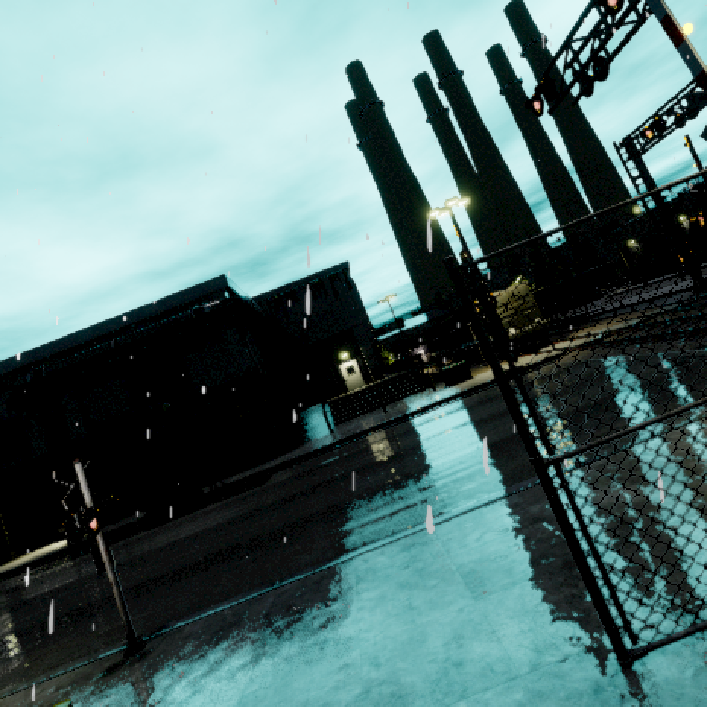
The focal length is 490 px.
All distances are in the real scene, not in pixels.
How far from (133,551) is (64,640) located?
732 centimetres

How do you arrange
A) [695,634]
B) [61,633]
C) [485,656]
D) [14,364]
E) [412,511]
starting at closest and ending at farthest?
[695,634] → [485,656] → [412,511] → [61,633] → [14,364]

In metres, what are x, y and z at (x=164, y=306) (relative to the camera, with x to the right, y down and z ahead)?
(-10.85, -2.76, 27.02)

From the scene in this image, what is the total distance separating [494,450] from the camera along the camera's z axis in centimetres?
1181

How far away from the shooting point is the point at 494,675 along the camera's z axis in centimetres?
405

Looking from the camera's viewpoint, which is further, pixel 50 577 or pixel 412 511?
pixel 50 577

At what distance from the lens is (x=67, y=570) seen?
18.1m

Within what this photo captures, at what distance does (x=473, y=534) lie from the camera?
22.4 feet

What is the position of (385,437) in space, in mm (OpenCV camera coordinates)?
(1232, 3382, 20646)

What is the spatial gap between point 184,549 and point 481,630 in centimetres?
1154

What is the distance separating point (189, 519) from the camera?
19.1 metres

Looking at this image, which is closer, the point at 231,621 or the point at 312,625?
the point at 312,625

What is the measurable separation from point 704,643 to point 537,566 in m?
1.87

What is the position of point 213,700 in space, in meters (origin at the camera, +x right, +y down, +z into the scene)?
(-1.46, 3.52, 5.19)

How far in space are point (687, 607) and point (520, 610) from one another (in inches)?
52.0

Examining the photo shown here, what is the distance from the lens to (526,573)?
535 cm

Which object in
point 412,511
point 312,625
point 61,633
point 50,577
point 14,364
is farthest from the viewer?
point 14,364

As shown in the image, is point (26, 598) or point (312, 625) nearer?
point (312, 625)

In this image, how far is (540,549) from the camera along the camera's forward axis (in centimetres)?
574

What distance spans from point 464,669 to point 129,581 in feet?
37.3

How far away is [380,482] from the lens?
12999mm

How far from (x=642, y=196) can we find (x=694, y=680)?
331 centimetres

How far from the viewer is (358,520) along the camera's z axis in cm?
1044
